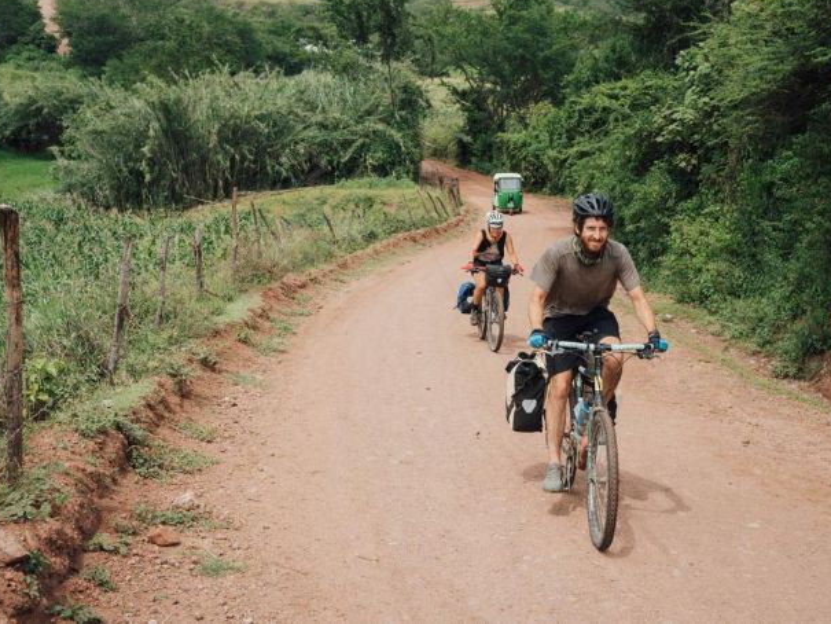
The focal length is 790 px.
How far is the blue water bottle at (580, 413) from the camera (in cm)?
569.9
